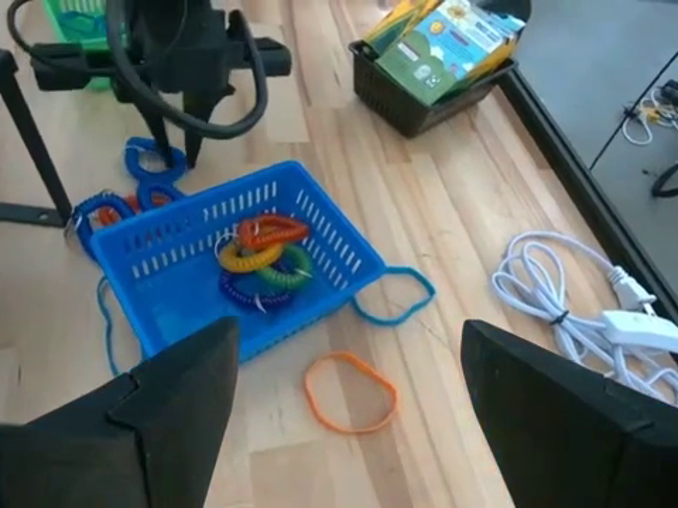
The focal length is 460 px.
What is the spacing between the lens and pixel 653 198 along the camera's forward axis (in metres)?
1.891

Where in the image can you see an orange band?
[349, 391]

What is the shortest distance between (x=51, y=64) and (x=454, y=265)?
0.328 meters

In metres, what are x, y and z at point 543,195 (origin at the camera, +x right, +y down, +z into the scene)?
(0.201, -0.058, 0.462)

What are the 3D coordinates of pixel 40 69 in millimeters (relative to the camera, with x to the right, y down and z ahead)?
(-193, -119, 285)

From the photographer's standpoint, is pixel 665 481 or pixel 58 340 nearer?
pixel 665 481

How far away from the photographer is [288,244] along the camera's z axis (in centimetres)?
33.4

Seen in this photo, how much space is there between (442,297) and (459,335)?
3.4cm

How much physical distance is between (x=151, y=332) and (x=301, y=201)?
0.140 meters

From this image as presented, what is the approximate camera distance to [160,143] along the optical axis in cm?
36.2

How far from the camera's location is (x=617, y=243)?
0.423 m

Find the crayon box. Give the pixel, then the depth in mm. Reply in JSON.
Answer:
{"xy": [442, 52], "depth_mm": 430}

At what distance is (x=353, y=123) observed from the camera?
0.467 m

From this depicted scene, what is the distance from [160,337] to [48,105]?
260mm

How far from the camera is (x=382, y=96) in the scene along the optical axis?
0.458 metres

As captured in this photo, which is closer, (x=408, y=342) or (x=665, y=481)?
(x=665, y=481)

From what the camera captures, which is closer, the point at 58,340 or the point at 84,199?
the point at 58,340

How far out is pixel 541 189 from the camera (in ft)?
1.534

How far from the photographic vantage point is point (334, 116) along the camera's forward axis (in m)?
0.469
